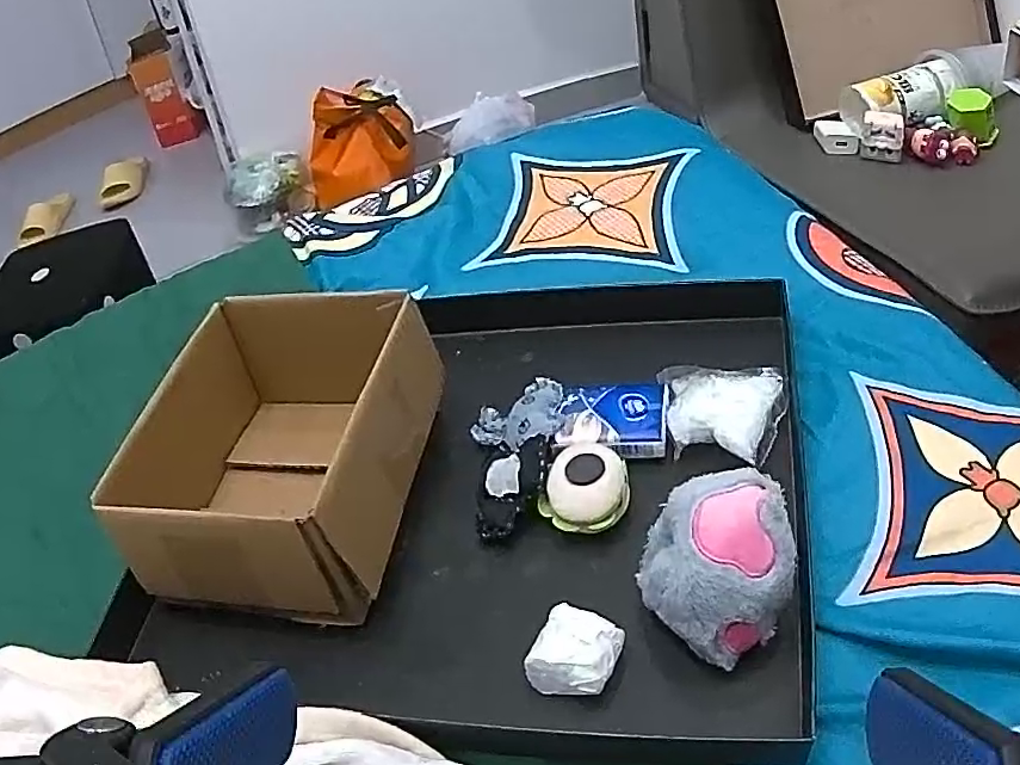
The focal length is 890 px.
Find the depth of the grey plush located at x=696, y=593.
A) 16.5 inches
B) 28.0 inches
A
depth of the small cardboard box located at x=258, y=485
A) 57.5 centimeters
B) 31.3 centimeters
A
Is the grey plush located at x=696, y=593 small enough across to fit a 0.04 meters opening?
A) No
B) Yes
A
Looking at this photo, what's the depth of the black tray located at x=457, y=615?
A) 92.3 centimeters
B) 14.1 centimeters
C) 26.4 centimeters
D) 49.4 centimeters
D
